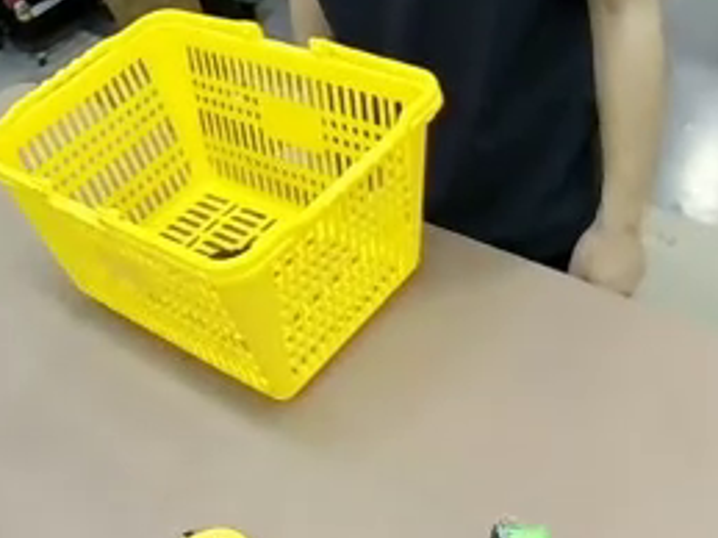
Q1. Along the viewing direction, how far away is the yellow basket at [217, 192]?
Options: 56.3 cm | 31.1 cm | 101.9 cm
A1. 101.9 cm

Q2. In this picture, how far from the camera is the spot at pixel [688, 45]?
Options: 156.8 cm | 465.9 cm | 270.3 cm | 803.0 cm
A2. 270.3 cm

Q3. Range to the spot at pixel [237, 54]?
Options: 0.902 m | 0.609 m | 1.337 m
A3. 0.902 m

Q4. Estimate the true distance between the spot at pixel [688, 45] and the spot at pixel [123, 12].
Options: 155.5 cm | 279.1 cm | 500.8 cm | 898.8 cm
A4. 155.5 cm

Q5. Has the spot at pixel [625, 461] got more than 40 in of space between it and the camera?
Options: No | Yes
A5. No

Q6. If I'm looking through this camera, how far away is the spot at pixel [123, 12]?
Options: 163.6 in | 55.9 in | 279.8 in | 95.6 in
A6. 95.6 in

